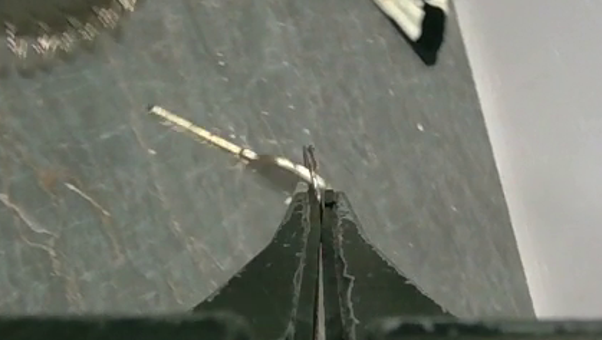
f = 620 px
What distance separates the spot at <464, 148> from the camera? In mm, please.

Approximately 735 millimeters.

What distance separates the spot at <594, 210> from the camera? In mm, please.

Approximately 736 millimeters.

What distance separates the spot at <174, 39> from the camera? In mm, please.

Approximately 472 millimeters.

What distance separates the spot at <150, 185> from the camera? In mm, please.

Approximately 432 millimeters.

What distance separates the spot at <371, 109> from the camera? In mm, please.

Approximately 625 millimeters.

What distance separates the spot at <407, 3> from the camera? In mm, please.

Approximately 692 millimeters.

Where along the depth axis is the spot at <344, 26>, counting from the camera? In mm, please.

Approximately 621 millimeters.

